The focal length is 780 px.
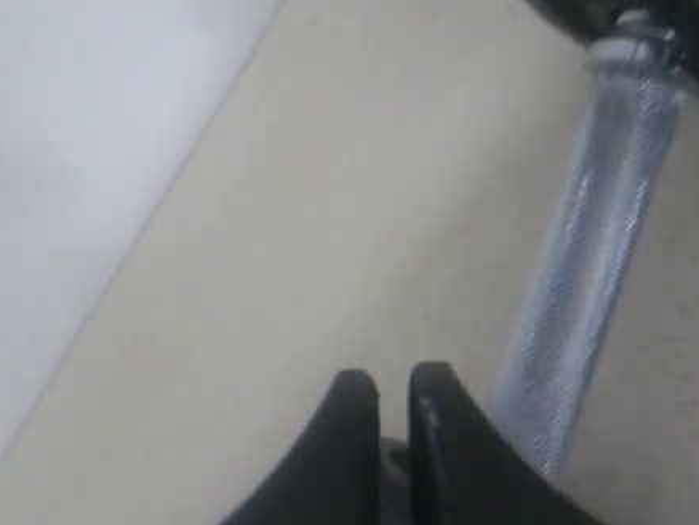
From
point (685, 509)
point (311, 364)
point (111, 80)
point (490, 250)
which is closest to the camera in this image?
point (685, 509)

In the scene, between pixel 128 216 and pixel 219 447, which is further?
pixel 128 216

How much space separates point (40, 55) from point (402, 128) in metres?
0.205

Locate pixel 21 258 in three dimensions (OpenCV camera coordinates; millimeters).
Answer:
(-196, -2, 483)

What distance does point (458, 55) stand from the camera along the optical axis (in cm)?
32.1

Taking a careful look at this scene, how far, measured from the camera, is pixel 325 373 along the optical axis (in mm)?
350

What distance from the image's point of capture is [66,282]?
0.507m

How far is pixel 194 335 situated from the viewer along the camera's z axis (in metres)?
0.431

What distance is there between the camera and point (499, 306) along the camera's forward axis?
284mm

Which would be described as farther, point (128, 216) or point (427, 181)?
point (128, 216)

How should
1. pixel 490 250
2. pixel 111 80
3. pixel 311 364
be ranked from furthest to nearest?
pixel 111 80, pixel 311 364, pixel 490 250

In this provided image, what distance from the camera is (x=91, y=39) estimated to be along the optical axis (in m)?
0.424

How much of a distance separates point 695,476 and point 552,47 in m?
0.154

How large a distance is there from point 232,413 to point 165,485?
0.069 metres

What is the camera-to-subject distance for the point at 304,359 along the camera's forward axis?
36.2cm

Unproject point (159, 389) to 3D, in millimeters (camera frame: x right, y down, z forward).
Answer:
(-107, 71, 448)

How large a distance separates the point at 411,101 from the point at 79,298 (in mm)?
287

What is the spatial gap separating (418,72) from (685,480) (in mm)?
194

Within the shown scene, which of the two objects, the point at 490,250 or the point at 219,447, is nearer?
the point at 490,250

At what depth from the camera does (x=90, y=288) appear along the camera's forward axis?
1.702ft

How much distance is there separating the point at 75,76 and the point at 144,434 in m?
0.201

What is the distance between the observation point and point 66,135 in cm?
44.9

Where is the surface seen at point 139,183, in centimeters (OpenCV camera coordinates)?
(-12.8, -4.9, 48.8)
